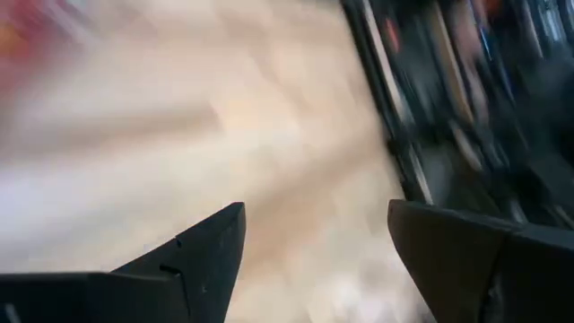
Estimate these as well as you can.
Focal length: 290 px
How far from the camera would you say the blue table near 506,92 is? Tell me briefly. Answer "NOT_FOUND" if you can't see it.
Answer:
NOT_FOUND
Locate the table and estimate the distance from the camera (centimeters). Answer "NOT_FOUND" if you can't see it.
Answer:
313,211, 47.0 centimetres
